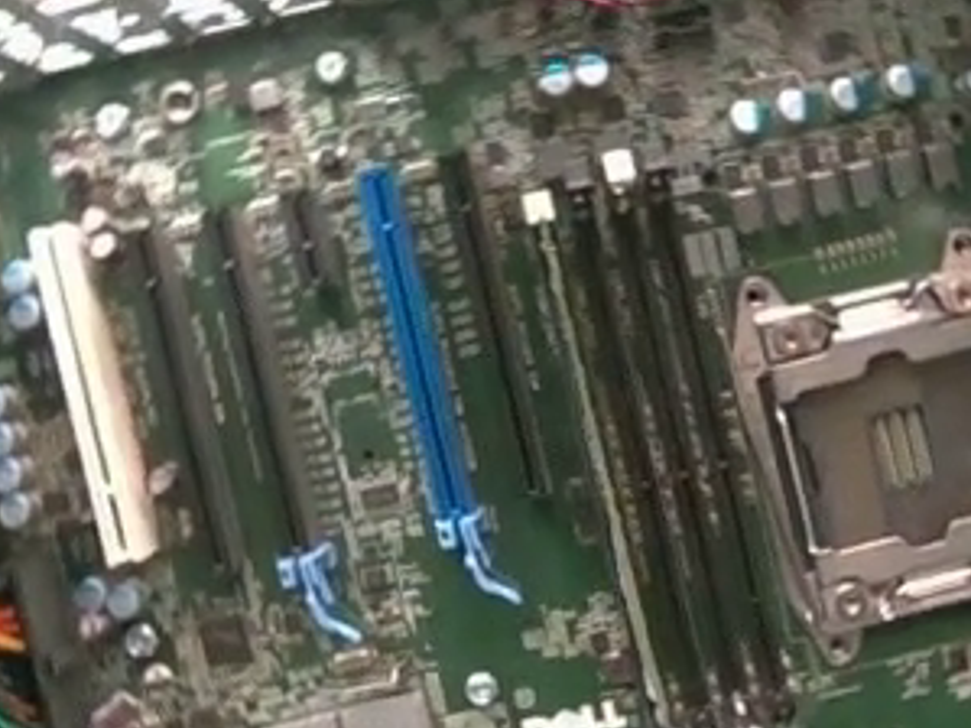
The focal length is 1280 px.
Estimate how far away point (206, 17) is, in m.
0.31
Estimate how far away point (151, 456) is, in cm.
33.3
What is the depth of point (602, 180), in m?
0.33
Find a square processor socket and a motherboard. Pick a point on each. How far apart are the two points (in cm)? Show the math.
Square processor socket: at (920, 472), depth: about 33.5 cm
Motherboard: at (514, 381), depth: about 32.5 cm
Difference across the image: about 10.8 cm
Depth difference = 33.5 - 32.5 = 1.0 cm
Total distance = sqrt(difference across the image^2 + depth difference^2) = sqrt(10.8^2 + 1.0^2) = 10.8 cm
